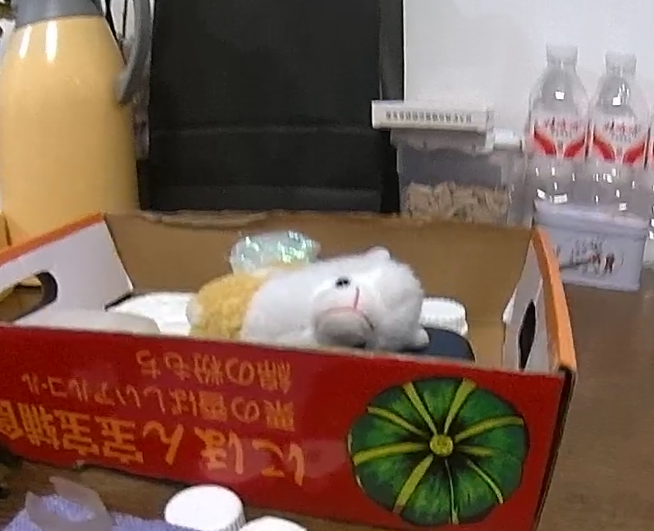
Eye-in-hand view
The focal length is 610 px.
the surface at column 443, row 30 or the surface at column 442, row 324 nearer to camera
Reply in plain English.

The nearer one is the surface at column 442, row 324.

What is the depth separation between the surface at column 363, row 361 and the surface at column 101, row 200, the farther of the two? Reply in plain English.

35.3cm, approximately.

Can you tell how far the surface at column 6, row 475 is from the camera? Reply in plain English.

Approximately 23.9cm.

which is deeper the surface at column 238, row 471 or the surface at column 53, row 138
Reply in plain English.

It's the surface at column 53, row 138.

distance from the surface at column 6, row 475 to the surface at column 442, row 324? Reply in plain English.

It's about 26.3cm.

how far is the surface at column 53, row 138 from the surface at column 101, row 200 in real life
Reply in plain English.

About 7.6cm apart.

